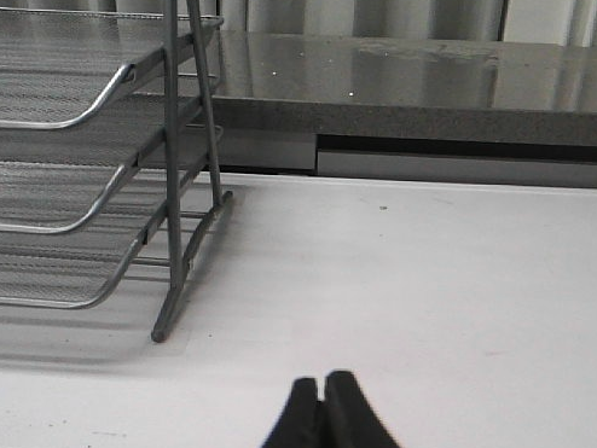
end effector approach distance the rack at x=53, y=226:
24.6 centimeters
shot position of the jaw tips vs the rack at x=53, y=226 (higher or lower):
Lower
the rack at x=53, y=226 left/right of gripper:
Left
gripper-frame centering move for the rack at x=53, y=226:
16.1 centimeters to the left, 3.7 centimeters down
